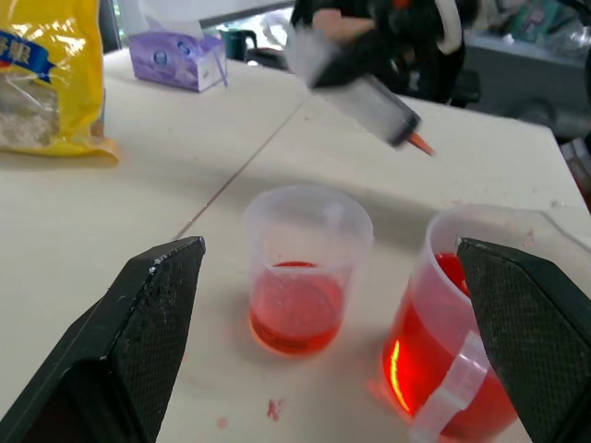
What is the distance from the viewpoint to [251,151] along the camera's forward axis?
1.450 feet

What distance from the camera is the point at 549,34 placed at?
1.21 m

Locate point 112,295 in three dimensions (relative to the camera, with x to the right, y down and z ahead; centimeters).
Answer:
(-3.3, 1.3, 6.7)

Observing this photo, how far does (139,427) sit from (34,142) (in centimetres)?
39.7

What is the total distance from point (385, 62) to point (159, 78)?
435 millimetres

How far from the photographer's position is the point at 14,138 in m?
0.36

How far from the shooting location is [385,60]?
246 millimetres

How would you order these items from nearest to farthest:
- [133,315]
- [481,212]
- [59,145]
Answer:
1. [133,315]
2. [481,212]
3. [59,145]

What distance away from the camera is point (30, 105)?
0.35 metres

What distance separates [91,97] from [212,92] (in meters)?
0.22

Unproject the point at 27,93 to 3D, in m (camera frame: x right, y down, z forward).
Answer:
(-0.255, -0.127, 0.346)

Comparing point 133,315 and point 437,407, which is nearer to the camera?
point 133,315

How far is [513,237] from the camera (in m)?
0.21

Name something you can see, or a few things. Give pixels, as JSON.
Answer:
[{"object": "small cup", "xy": [307, 268]}]

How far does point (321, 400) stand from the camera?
0.718 feet

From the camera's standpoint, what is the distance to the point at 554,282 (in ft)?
0.23

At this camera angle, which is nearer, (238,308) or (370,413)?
(370,413)

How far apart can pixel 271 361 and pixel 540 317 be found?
193 millimetres
